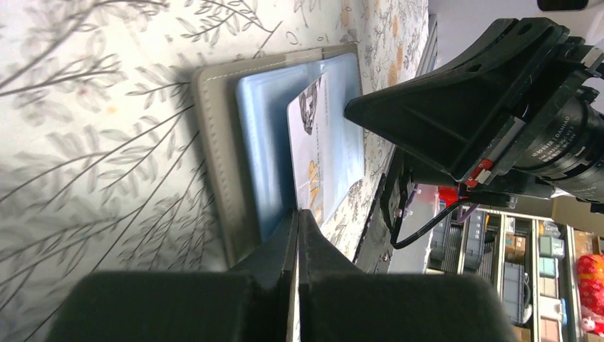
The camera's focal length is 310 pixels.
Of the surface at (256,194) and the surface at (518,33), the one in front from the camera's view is the surface at (256,194).
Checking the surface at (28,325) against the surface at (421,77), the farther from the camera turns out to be the surface at (421,77).
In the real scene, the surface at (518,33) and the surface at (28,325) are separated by 25.1 centimeters, point to point.
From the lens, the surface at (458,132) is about 19.7 centimeters away.
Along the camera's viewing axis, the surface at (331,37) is 19.4 centimeters out.
